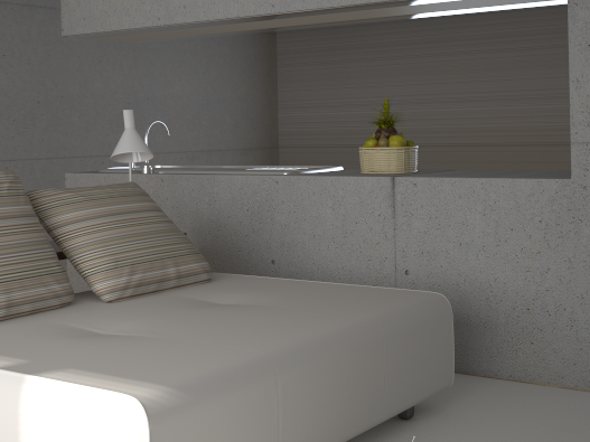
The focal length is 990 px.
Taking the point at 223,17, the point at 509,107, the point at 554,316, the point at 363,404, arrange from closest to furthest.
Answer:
the point at 363,404 → the point at 554,316 → the point at 223,17 → the point at 509,107

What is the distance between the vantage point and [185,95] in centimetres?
927

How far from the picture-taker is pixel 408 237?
542cm

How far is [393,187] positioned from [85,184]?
2.31 metres

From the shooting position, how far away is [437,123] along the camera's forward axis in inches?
381

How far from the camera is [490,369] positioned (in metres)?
5.24

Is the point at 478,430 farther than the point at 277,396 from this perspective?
Yes

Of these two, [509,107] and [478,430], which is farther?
[509,107]

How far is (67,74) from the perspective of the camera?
7954mm

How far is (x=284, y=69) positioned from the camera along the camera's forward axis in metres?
10.5

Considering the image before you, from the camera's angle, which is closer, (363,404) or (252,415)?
(252,415)

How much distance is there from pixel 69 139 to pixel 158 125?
1.15m

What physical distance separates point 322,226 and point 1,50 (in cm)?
320

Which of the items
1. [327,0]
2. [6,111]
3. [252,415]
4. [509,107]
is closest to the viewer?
[252,415]

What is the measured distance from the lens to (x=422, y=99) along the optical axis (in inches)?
383

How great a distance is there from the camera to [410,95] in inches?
386

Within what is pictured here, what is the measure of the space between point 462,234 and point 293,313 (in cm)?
143

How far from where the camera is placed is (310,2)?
5.60 m

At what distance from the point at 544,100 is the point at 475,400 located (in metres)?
4.92

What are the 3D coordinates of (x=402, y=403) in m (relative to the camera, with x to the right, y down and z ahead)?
(0.44, 0.75, 4.23)

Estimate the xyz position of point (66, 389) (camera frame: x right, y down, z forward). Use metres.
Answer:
(-0.70, 0.52, 3.02)

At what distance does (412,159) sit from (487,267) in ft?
2.94

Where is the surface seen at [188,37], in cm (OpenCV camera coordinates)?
(-76, -131, 699)
